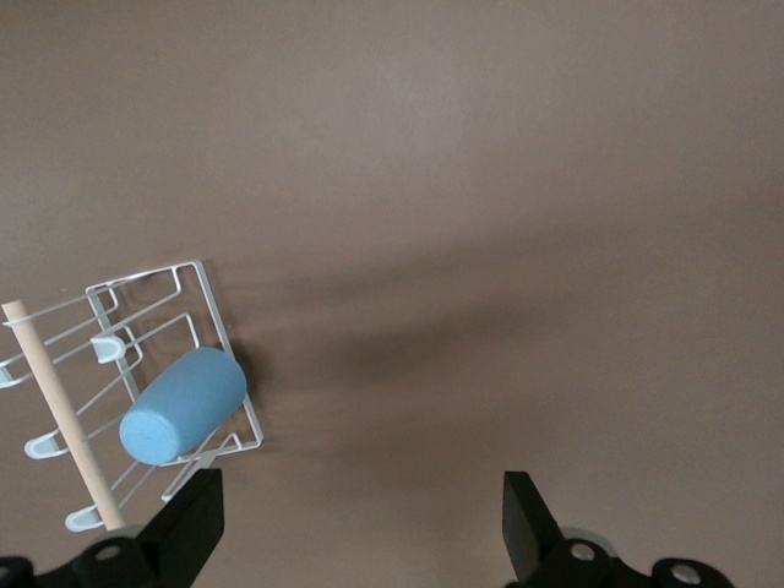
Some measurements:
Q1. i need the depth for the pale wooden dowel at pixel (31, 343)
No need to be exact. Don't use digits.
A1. thirty-six centimetres

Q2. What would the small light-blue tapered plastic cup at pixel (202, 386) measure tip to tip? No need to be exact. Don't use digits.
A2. fourteen centimetres

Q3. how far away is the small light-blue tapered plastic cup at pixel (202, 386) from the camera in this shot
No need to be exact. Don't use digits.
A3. forty-five centimetres

